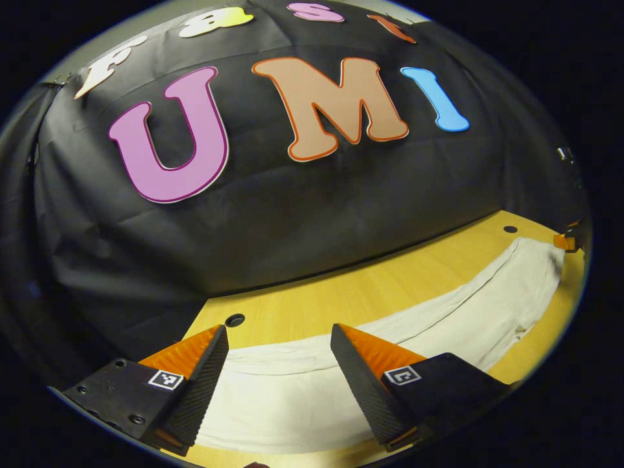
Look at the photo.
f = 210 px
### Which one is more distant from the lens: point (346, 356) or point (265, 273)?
In this photo, of point (346, 356) and point (265, 273), the more distant one is point (265, 273).

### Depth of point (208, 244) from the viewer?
The camera depth at point (208, 244) is 43.1 cm.

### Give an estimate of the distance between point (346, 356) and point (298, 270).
Between point (346, 356) and point (298, 270), the distance is 40.4 cm.

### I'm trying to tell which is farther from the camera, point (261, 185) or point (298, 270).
Seen from the camera, of point (261, 185) and point (298, 270) the further one is point (298, 270).

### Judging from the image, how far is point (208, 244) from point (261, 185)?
Between point (208, 244) and point (261, 185), the distance is 19.6 cm.

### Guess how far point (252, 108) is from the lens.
Point (252, 108) is at a depth of 33.0 cm.

